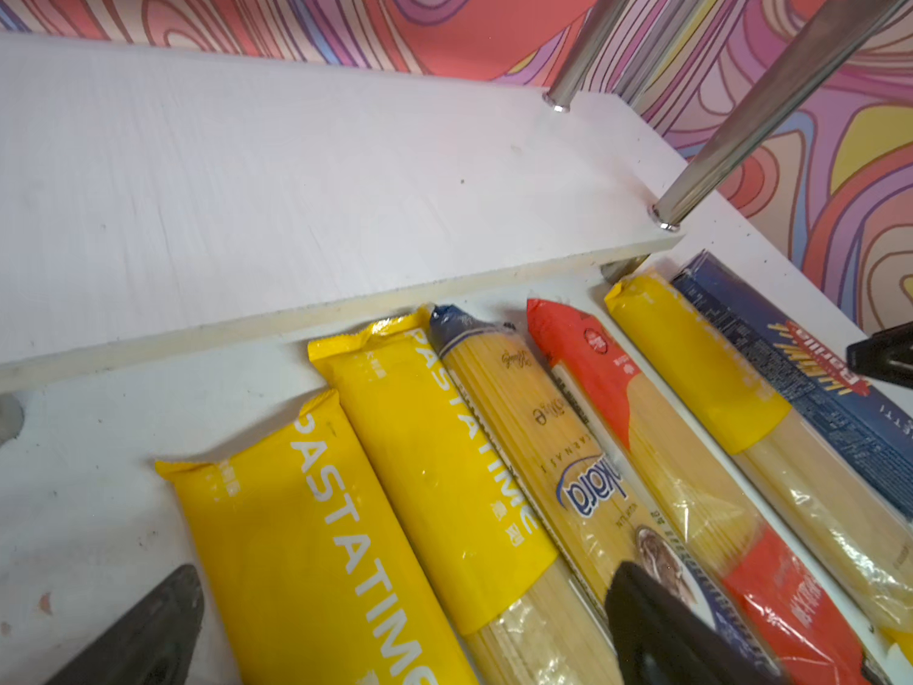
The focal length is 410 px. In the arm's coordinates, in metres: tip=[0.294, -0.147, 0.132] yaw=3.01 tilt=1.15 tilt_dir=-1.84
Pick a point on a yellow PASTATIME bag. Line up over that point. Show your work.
Yellow PASTATIME bag: pixel (347, 650)
Where the gripper would land: (333, 638)
Error right in the picture ≈ 0.005 m
Error up in the picture ≈ -0.003 m
Picture right, in the arm's axes = (cos(yaw), sin(yaw)) = (cos(3.01), sin(3.01)) = (-0.991, 0.131)
Picture up, in the arm's axes = (-sin(yaw), cos(yaw)) = (-0.131, -0.991)
Move = error right * picture right + error up * picture up = 0.005 * (-0.991, 0.131) + (-0.003) * (-0.131, -0.991) = (-0.005, 0.004) m
New position = tip + move = (0.294, -0.147) + (-0.005, 0.004) = (0.289, -0.143) m
Distance to move = sqrt((-0.005)^2 + 0.004^2) = 0.006 m
Lined up to begin with (within 0.02 m)? 0.006 < 0.02, so yes
